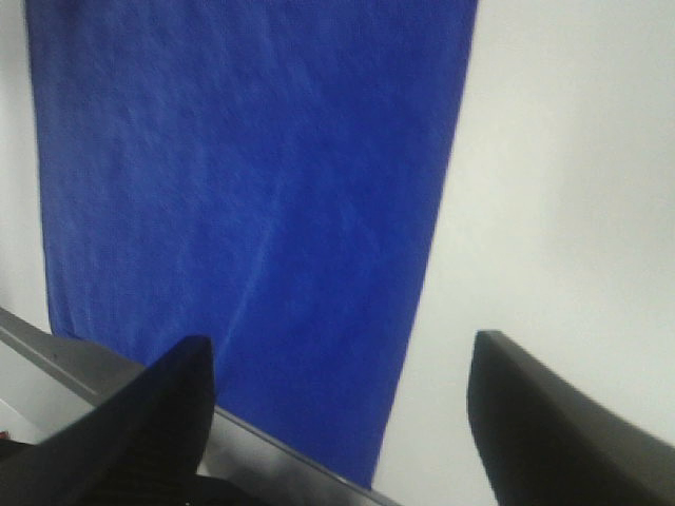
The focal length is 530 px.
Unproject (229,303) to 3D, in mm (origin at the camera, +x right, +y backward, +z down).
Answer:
(-73, -357, 46)

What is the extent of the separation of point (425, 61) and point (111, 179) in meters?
0.249

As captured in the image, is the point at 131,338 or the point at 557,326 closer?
the point at 557,326

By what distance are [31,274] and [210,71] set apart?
11.23 inches

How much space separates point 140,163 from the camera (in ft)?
1.201

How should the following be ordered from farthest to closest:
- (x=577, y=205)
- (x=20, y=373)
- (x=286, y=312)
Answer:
(x=20, y=373) > (x=286, y=312) > (x=577, y=205)

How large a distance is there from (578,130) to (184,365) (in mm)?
202

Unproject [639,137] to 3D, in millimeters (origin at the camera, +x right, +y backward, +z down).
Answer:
(127, -223, -41)

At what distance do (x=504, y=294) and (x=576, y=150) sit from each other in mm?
79

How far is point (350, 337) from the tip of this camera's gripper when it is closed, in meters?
0.201

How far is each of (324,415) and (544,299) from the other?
16.2cm

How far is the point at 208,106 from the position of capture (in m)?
0.327

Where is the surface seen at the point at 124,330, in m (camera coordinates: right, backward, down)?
(-0.169, -0.422, 0.076)

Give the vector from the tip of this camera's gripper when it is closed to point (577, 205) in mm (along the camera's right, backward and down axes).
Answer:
(109, -122, -45)

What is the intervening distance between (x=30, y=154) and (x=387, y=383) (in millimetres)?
335

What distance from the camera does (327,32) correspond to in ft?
0.904

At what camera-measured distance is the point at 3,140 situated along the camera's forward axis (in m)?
0.440

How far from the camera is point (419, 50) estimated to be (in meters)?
0.254

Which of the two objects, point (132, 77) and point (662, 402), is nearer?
point (662, 402)

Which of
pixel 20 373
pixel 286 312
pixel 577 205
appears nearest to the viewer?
pixel 577 205

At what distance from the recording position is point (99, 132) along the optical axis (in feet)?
1.241

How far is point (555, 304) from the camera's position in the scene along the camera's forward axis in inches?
10.21

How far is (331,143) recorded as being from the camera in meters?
0.291

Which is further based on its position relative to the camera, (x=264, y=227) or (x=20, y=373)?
(x=20, y=373)

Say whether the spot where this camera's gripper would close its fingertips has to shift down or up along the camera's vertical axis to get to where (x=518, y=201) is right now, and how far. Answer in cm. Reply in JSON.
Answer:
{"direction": "up", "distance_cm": 4.7}

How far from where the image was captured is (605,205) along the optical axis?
0.237m

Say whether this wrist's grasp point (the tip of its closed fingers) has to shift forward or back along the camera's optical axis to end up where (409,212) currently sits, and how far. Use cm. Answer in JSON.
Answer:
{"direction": "forward", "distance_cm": 16.0}
